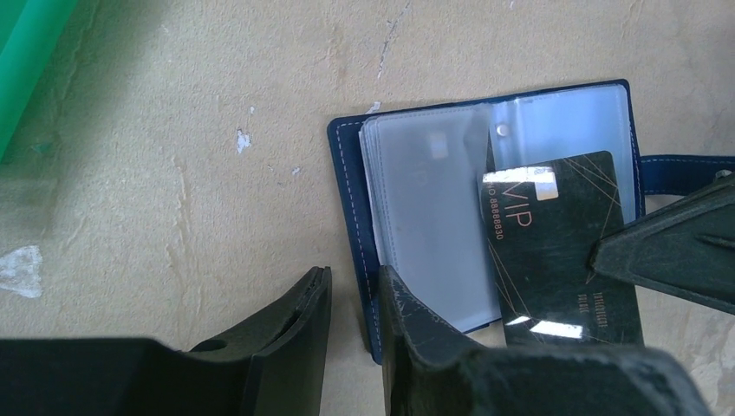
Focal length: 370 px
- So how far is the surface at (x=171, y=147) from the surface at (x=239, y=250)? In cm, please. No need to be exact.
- 4 cm
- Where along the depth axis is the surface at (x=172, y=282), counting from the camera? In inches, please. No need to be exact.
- 5 in
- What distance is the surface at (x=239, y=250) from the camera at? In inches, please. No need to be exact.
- 6 in
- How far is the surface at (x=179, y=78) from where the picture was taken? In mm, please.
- 134 mm
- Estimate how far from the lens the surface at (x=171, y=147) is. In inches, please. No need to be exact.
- 5 in
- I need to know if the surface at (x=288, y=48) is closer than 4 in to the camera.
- no
